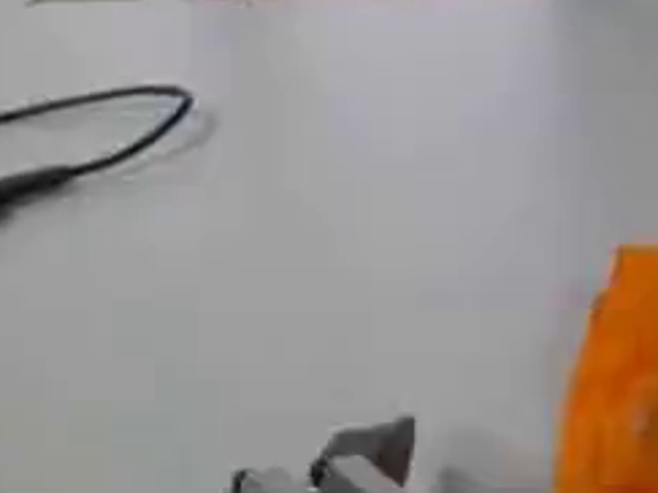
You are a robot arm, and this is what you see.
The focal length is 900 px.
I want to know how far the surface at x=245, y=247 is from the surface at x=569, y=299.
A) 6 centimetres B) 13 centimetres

B

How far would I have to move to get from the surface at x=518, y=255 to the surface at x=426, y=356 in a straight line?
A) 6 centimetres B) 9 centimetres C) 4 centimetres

A

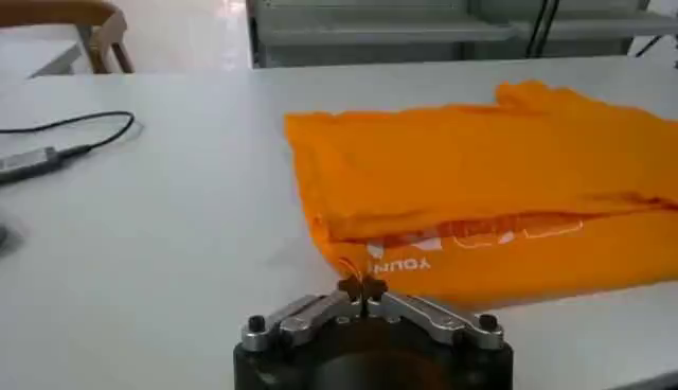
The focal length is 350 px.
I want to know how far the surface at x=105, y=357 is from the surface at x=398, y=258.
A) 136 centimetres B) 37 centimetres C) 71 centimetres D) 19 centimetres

D

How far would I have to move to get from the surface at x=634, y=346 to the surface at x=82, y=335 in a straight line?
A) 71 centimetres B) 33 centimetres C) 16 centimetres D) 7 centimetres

B

